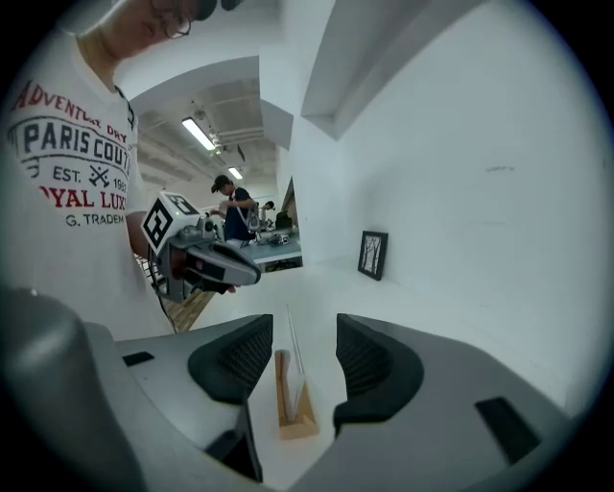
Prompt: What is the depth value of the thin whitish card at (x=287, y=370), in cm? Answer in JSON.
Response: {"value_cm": 19.1}

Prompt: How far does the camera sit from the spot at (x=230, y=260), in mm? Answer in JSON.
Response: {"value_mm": 191}

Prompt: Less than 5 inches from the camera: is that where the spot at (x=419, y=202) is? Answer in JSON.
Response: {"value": false}

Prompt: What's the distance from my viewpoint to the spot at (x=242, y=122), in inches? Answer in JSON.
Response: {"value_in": 88.8}

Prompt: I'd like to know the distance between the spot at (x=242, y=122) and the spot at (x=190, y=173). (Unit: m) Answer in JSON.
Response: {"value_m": 2.656}

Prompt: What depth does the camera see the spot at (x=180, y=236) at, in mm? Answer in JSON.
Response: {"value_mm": 170}

